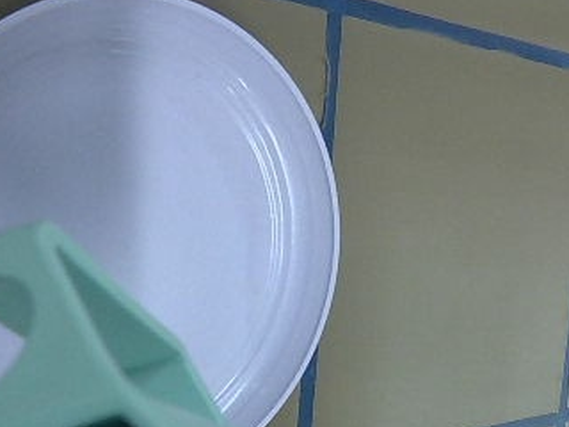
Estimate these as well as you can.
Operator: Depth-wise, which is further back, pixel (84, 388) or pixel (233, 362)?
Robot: Pixel (233, 362)
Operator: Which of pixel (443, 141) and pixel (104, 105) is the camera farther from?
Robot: Pixel (443, 141)
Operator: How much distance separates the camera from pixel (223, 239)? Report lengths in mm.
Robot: 367 mm
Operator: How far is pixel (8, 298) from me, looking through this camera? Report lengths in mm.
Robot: 132 mm
